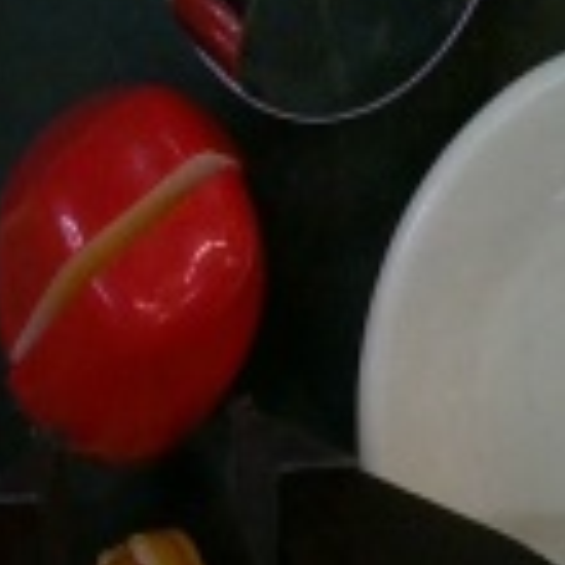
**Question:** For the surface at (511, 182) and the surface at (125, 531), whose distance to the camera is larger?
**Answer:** the surface at (125, 531)

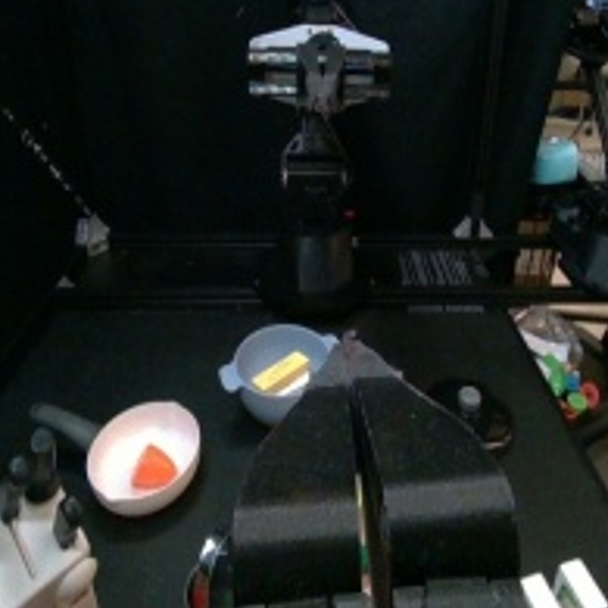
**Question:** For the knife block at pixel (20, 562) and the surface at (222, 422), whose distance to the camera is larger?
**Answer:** the surface at (222, 422)

